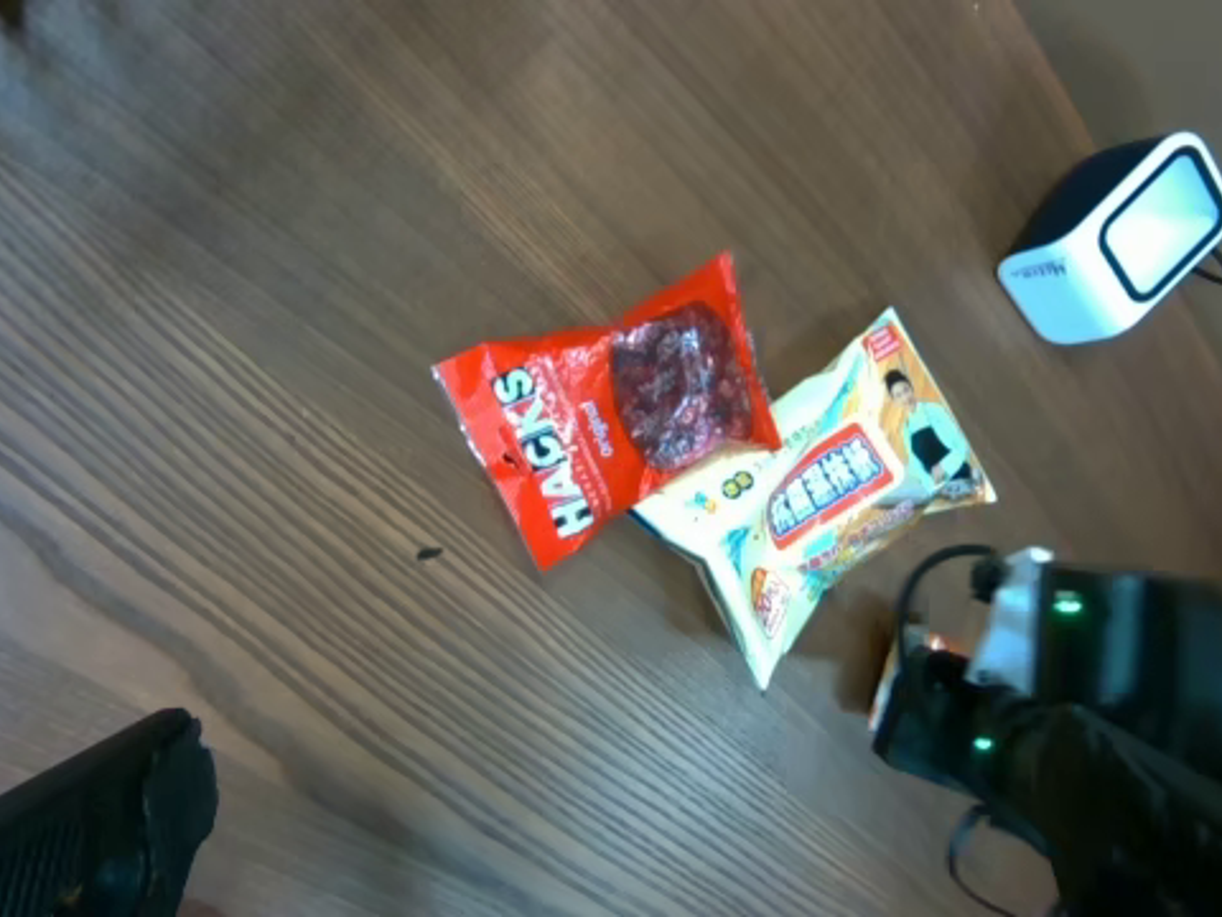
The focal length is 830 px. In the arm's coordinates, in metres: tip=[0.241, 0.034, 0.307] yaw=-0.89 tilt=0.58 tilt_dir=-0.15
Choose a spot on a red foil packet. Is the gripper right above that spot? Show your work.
Red foil packet: at (591, 406)
Where the gripper would land: (321, 480)
Offset right in the picture ≈ 0.123 m
Offset up in the picture ≈ 0.036 m
Picture right, in the arm's axes = (cos(yaw), sin(yaw)) = (cos(-0.89), sin(-0.89)) = (0.629, -0.777)
Picture up, in the arm's axes = (-sin(yaw), cos(yaw)) = (0.777, 0.629)
Move = offset right * picture right + offset up * picture up = 0.123 * (0.629, -0.777) + 0.036 * (0.777, 0.629) = (0.105, -0.073) m
Target = tip + move = (0.241, 0.034) + (0.105, -0.073) = (0.346, -0.039) m
Length of the move = sqrt(0.105^2 + (-0.073)^2) = 0.128 m
Lined up (within 0.02 m)? 0.128 >= 0.02, so no
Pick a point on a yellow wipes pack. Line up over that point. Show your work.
Yellow wipes pack: at (772, 518)
Where the gripper would land: (321, 480)
Offset right in the picture ≈ 0.237 m
Offset up in the picture ≈ -0.026 m
Picture right, in the arm's axes = (cos(yaw), sin(yaw)) = (cos(-0.89), sin(-0.89)) = (0.629, -0.777)
Picture up, in the arm's axes = (-sin(yaw), cos(yaw)) = (0.777, 0.629)
Move = offset right * picture right + offset up * picture up = 0.237 * (0.629, -0.777) + (-0.026) * (0.777, 0.629) = (0.129, -0.201) m
Target = tip + move = (0.241, 0.034) + (0.129, -0.201) = (0.370, -0.167) m
Length of the move = sqrt(0.129^2 + (-0.201)^2) = 0.239 m
Lined up to begin with (within 0.02 m)? 0.239 >= 0.02, so no
